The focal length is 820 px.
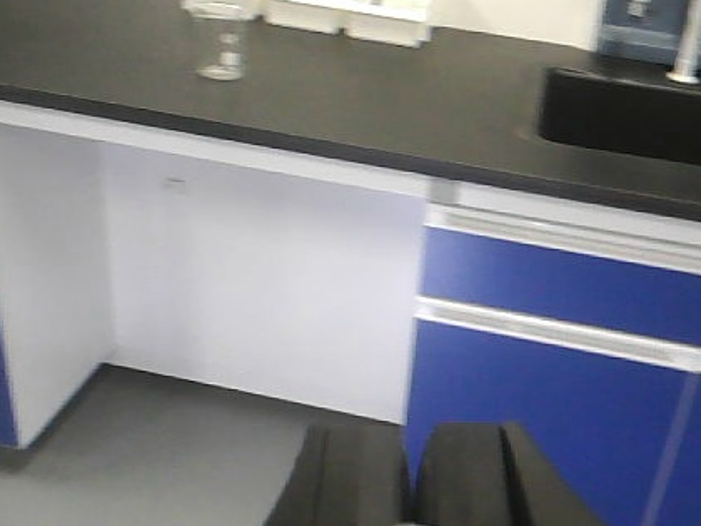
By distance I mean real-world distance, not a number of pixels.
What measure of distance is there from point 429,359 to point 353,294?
396 millimetres

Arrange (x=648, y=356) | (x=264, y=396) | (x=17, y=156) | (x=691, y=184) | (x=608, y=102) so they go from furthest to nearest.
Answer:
(x=264, y=396) > (x=608, y=102) > (x=17, y=156) > (x=648, y=356) > (x=691, y=184)

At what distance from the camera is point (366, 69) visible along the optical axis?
135.8cm

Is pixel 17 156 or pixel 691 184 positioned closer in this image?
pixel 691 184

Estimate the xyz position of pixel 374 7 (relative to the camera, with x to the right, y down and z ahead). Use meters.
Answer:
(0.044, -0.455, 1.469)

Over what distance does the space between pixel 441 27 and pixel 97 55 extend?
70.5cm

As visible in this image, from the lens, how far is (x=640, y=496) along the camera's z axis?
47.04 inches

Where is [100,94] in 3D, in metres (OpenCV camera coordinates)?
(-0.331, -0.225, 1.133)

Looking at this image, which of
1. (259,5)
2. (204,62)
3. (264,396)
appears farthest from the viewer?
(264,396)

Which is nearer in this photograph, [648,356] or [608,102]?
[648,356]

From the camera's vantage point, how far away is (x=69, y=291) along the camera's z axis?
155.6cm

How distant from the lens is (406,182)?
1.065 metres

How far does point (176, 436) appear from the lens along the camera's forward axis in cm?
164.1

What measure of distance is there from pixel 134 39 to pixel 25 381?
2.009ft

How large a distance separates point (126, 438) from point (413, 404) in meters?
0.677

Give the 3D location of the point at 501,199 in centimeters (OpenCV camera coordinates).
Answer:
(19.4, -8.1, 104.3)

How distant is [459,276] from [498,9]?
75.5 centimetres

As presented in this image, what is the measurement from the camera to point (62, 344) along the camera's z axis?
157.1 cm

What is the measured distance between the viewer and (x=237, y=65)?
1227 mm

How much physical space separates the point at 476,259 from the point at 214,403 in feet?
2.729

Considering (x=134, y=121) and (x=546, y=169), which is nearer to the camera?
(x=546, y=169)

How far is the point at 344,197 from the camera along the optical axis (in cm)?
147.1

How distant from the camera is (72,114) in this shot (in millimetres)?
1133
